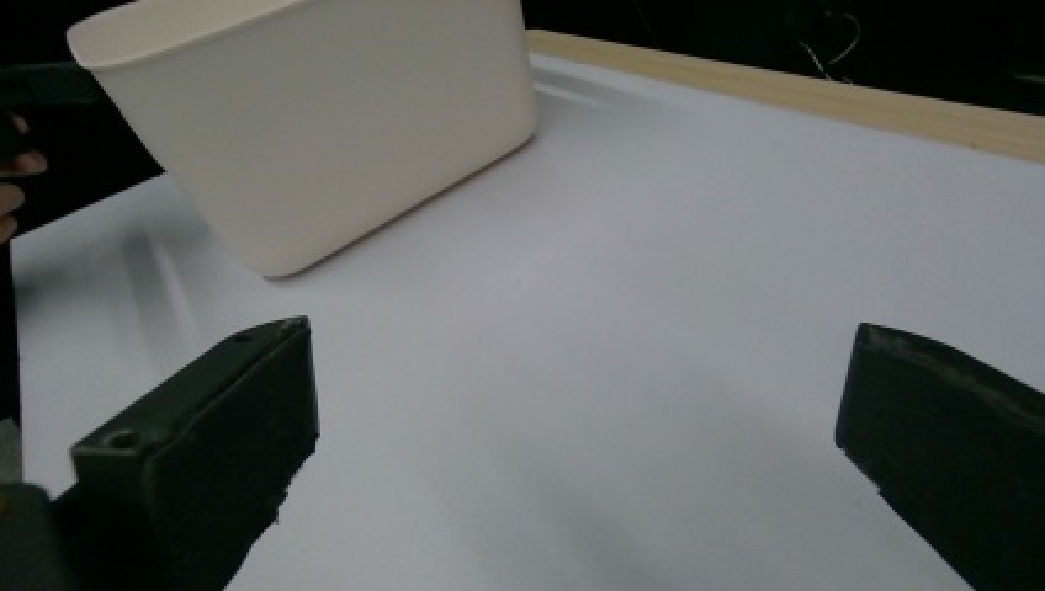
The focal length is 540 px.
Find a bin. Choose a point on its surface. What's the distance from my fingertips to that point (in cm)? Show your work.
Where the fingertips would meet: at (564, 326), depth ≈ 11.2 cm
Bin: at (321, 121), depth ≈ 30.6 cm
Ahead = object depth - fingertip depth = 30.6 - 11.2 = 19.4 cm
Right of the fingertips ≈ -12.4 cm
Down from the fingertips ≈ -10.6 cm
Distance = sqrt(ahead^2 + right^2 + down^2) = sqrt(19.4^2 + (-12.4)^2 + (-10.6)^2) = 25.3 cm
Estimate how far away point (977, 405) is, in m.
0.064
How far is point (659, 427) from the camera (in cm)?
21.9
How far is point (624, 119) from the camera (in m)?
0.414
